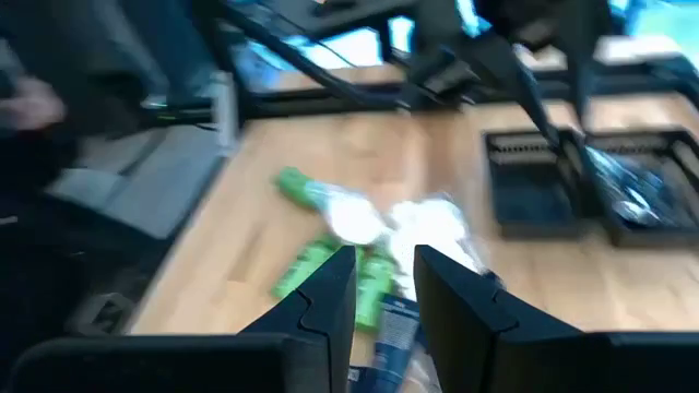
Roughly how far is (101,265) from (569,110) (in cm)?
88.4

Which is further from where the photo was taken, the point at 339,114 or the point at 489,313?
the point at 339,114

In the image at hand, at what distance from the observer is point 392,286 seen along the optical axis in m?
0.387

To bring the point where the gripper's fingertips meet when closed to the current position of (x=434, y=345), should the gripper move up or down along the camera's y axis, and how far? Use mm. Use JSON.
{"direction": "down", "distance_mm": 18}

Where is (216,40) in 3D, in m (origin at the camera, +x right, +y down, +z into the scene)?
(-0.232, -0.257, 0.583)

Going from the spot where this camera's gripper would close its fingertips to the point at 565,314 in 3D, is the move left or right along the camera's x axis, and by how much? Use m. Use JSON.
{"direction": "right", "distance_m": 0.194}

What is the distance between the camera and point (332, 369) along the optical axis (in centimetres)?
6.3

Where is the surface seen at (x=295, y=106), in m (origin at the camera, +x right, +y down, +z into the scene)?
(-0.118, -0.172, 0.680)

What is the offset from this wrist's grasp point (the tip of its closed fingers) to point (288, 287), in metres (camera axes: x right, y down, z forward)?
(-0.087, 0.084, 0.289)

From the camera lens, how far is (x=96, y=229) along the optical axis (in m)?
0.709

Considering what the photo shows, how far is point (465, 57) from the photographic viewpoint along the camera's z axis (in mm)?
257

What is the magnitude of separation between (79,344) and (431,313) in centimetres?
7.2

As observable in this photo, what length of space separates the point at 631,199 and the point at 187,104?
0.795 metres

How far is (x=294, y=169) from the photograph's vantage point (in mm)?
539

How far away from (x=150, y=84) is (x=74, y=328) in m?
0.521

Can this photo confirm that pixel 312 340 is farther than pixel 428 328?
No

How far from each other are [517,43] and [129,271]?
0.497m

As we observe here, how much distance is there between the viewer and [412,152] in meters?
0.550

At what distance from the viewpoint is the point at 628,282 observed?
1.164ft

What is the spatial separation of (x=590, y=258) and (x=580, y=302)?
0.187 ft

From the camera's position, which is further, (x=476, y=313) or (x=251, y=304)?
(x=251, y=304)

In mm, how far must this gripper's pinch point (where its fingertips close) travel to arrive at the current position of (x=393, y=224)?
351

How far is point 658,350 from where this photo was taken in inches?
1.37

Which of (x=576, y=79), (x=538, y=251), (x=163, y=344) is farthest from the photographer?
(x=538, y=251)

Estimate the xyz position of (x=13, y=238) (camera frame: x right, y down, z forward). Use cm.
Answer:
(-59.4, 7.3, 60.7)

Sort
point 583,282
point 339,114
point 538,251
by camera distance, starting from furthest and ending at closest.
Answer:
point 339,114, point 538,251, point 583,282

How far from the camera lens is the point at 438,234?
39.5 centimetres
